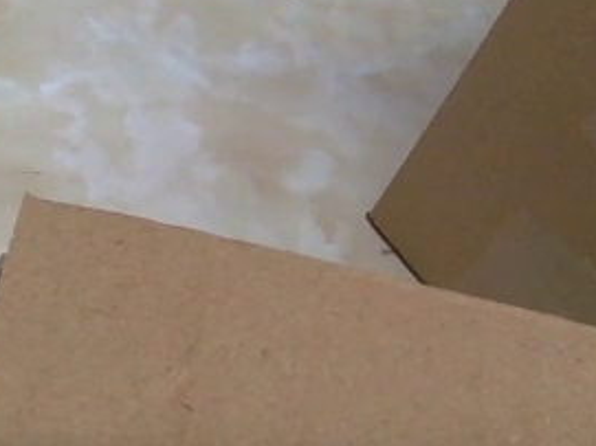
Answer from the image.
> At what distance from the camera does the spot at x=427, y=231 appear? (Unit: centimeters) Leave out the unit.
29.8
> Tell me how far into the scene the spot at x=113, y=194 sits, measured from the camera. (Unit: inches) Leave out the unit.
11.0
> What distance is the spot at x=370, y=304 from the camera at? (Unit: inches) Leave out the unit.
3.8
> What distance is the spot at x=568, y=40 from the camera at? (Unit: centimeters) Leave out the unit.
22.9
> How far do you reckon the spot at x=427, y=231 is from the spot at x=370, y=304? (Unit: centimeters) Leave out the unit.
20.4
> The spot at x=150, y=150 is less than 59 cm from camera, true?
yes
